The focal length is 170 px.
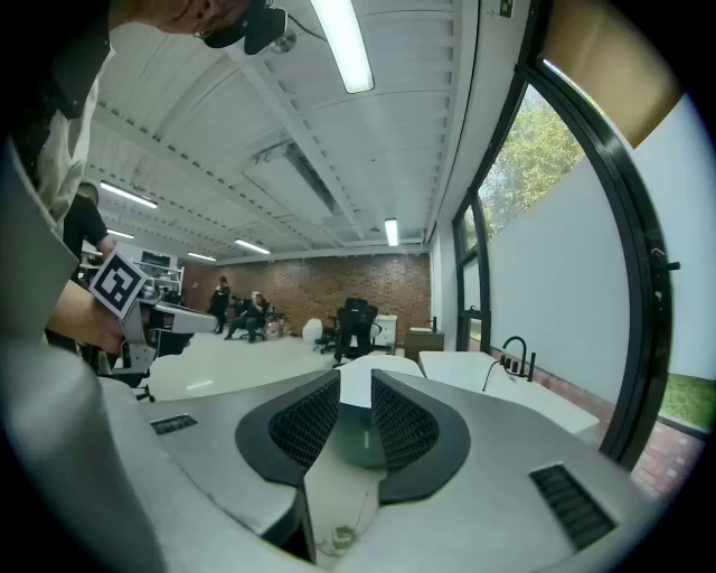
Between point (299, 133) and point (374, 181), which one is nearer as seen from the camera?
point (299, 133)

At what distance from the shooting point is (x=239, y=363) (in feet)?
8.941

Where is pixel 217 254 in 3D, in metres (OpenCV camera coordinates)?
(-6.676, -1.273, 6.917)

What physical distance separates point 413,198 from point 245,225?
4617 millimetres

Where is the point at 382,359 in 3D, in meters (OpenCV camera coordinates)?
(0.292, 0.830, 1.663)

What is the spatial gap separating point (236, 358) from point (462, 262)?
15.833 ft

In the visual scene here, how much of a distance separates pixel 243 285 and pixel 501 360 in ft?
28.141

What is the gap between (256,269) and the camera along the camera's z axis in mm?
6768

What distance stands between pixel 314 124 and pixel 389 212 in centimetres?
249.7

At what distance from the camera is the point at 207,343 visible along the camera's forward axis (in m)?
3.465

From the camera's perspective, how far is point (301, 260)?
241.11 inches

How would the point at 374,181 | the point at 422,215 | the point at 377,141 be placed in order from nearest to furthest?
the point at 377,141 < the point at 374,181 < the point at 422,215

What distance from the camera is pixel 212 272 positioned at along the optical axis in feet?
24.599

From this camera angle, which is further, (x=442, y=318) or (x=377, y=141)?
(x=442, y=318)

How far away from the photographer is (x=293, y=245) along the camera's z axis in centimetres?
599.6

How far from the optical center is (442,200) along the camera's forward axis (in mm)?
2785

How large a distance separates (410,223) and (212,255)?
8998 millimetres

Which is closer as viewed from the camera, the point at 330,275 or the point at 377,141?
the point at 377,141

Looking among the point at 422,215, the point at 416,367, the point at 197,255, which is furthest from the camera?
the point at 197,255

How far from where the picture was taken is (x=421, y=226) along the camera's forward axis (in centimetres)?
431.7

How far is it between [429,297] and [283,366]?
4.068m

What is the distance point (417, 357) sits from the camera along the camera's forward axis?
80.32 inches

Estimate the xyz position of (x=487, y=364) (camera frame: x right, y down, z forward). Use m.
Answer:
(1.335, 0.840, 1.336)
